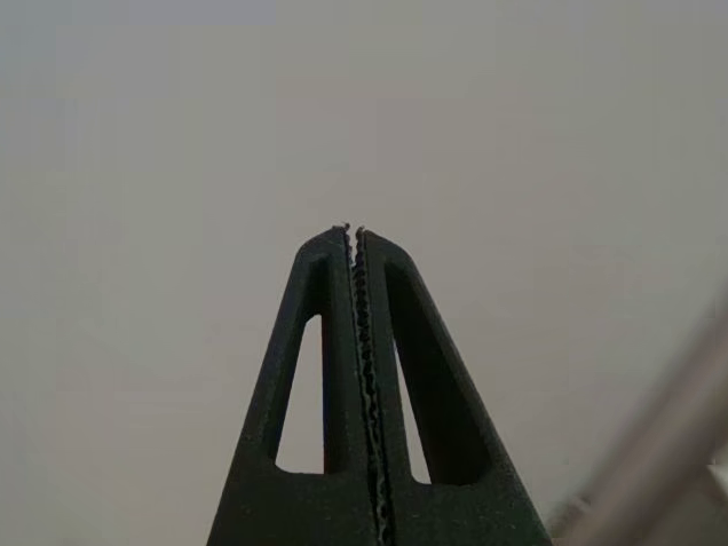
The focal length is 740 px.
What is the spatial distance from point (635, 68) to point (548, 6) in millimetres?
58

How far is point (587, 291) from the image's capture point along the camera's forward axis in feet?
1.461

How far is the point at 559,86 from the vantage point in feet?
1.148

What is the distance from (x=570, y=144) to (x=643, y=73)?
0.044 meters

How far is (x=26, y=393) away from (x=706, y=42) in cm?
38.4

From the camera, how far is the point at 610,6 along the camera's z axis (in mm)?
328

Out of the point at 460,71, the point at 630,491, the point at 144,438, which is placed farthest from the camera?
the point at 630,491

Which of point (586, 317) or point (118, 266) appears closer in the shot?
point (118, 266)

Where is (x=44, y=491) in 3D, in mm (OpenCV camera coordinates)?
(-211, 144, 461)

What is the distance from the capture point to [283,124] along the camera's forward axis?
0.326 meters

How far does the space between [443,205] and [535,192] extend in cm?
4.8

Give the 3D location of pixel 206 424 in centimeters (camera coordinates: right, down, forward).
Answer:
(-9.9, 9.5, 45.3)

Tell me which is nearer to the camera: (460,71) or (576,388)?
(460,71)

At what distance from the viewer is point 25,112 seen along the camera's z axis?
291 millimetres

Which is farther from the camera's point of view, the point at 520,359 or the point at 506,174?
the point at 520,359

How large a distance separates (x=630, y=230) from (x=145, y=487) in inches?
13.48

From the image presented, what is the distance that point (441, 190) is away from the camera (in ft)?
1.228

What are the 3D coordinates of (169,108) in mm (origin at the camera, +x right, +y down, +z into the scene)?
(-82, -69, 307)

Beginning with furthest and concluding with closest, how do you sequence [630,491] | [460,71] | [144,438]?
[630,491] > [144,438] > [460,71]

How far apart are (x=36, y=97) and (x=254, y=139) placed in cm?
9.3

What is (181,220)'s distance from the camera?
1.137ft

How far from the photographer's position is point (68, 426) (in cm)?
42.3

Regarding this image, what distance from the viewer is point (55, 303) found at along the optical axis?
1.181 ft
